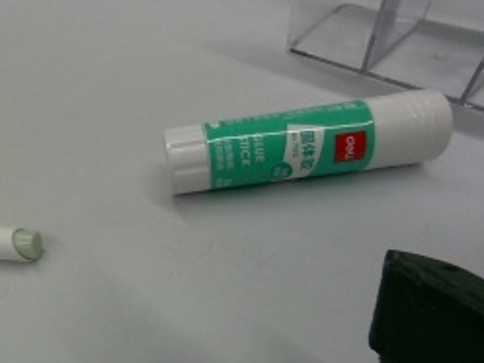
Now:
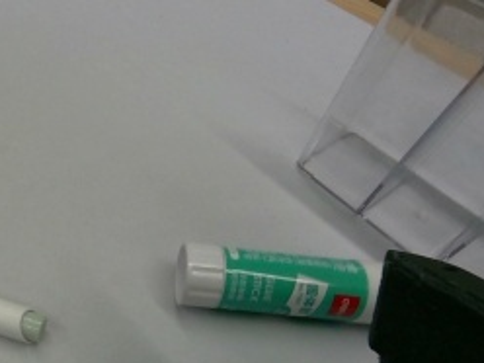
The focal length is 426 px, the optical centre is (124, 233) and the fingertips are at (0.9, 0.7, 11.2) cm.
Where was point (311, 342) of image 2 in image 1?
[327, 201]
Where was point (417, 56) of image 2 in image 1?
out of view
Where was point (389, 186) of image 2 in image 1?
[389, 37]
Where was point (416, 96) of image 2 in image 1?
out of view
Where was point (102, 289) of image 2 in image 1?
[95, 202]
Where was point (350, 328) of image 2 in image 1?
[366, 177]
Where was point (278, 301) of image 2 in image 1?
[273, 159]
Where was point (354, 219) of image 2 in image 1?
[360, 79]
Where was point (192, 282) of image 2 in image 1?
[174, 161]
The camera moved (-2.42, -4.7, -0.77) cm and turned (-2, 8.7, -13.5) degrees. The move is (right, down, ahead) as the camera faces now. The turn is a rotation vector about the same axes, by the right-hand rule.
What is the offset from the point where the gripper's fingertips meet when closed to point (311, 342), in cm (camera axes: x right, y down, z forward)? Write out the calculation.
Same point in image 1: (327, 201)
Lens distortion: small
With the camera's turn undone = (327, 201) rotated by (2, -8.7, 13.5) degrees = (257, 227)
Parallax in y = 227 - 342 = -115 px
Pixels from centre = 227 - 233 = -6 px
Depth = (focal length × move down - pixels from centre × move ahead) / parallax = (426 × (-4.7) - (-6) × (-0.77)) / (-115) = (-2002.2 - 4.62) / (-115) = -2006.82 / (-115) = 17.5 cm
Right of the camera = (x - centre x) × depth / focal length = (311 - 124) × 17.5 / 426 = 7.7 cm
Down from the camera = (y - centre y) × depth / focal length = (342 - 233) × 17.5 / 426 = 4.5 cm
From the fingertips = (right, down, depth) - fingertips = (7.7, 4.5, 17.5) - (0.9, 0.7, 11.2) = (6.8, 3.8, 6.3) cm
Between the fingers? no
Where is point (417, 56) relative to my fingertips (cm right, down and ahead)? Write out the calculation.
Same point in image 1: out of view, so can't triangulate
Estimated depth ≈ 17.2 cm
Right of the camera ≈ 12.0 cm
Down from the camera ≈ -7.2 cm
From the fingertips = (right, down, depth) - fingertips = (12.0, -7.2, 17.2) - (0.9, 0.7, 11.2) = (11.1, -7.9, 6.0) cm
Between the fingers? no
